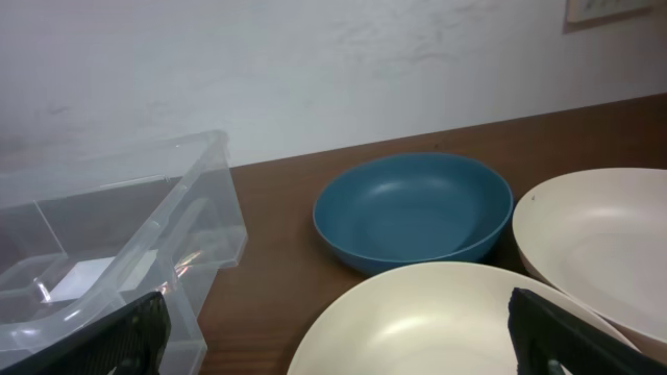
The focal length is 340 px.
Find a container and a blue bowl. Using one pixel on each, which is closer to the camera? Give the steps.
Container: pixel (123, 228), depth ≈ 45.4 cm
Blue bowl: pixel (415, 208), depth ≈ 41.2 cm
Depths: 41.2 < 45.4
Closer: blue bowl
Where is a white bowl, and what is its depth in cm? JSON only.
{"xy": [415, 323], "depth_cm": 26.8}
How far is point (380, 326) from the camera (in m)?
0.265
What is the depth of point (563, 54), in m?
0.536
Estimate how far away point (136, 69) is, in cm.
57.6
